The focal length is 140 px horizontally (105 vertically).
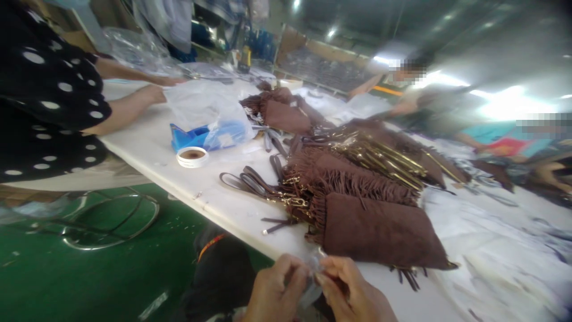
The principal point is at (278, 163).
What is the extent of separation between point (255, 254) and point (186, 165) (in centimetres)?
45.5

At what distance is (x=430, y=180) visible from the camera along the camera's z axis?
2.284ft

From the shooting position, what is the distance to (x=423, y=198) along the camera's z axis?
56.8 cm

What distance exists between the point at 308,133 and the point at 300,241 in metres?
0.576

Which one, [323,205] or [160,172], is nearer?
[323,205]

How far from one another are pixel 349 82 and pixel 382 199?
243.1cm

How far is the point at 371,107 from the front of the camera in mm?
1221

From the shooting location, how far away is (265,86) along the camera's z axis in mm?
1185

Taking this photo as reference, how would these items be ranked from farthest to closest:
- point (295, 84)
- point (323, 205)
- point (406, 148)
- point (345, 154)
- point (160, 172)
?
point (295, 84)
point (406, 148)
point (345, 154)
point (160, 172)
point (323, 205)

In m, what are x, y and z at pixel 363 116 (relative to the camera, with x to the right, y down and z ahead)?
(0.705, -0.513, 1.159)

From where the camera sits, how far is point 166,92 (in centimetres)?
36.3

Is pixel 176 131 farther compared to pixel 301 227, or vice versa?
pixel 176 131

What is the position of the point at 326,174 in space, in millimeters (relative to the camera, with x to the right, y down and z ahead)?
(130, 41, 374)

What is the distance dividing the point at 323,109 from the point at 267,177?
81.8cm

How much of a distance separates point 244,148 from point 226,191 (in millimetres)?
224

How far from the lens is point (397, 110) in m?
1.288

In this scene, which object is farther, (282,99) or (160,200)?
(160,200)

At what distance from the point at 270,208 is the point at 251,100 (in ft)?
1.948

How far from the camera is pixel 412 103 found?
1.340 metres

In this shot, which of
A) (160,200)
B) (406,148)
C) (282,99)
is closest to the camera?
(282,99)

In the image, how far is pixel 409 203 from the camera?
0.369m

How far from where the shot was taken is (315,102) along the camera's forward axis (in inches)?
36.49

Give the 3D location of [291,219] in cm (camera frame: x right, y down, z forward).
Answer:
(3.3, 17.8, 33.2)
